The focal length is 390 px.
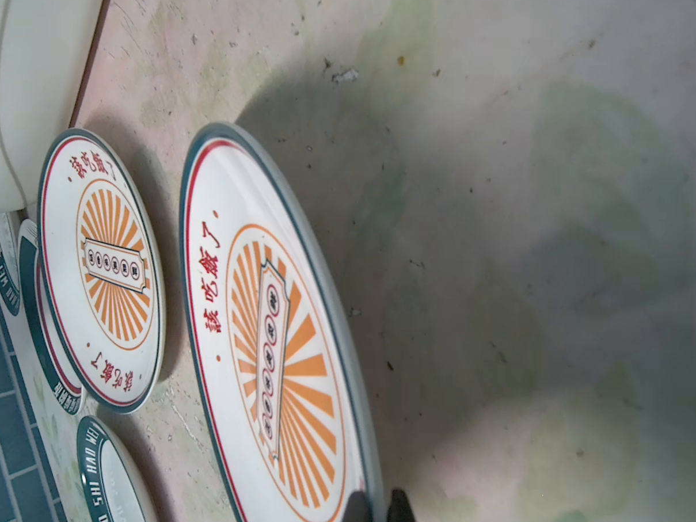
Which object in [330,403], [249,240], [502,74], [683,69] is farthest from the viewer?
[249,240]

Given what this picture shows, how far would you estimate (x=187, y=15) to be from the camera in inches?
7.70

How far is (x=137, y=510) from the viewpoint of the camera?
0.375 m

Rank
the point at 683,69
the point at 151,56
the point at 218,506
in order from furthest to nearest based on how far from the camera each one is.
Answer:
the point at 218,506, the point at 151,56, the point at 683,69

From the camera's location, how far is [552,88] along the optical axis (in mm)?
95

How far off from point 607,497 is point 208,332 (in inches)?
7.10

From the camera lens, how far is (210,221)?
0.178m

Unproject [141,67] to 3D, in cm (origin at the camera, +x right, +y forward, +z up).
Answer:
(-11.5, 23.3, 10.1)

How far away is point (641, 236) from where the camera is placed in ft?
0.282

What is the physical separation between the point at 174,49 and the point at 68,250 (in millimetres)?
205

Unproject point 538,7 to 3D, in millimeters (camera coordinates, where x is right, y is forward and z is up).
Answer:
(46, 95, 57)

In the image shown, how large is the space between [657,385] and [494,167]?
0.064 meters

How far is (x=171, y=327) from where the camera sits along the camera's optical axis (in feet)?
0.848

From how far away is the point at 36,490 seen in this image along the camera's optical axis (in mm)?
664

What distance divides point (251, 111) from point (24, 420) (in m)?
0.797

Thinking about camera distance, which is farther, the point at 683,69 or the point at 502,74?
the point at 502,74

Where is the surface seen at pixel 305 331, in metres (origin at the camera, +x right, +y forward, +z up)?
(-0.014, 0.138, -0.024)

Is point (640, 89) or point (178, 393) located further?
point (178, 393)

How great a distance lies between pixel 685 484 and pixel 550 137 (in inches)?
3.32

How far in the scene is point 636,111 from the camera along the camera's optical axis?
8.4 cm

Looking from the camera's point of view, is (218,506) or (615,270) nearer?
(615,270)

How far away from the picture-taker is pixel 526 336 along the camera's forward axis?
106 millimetres
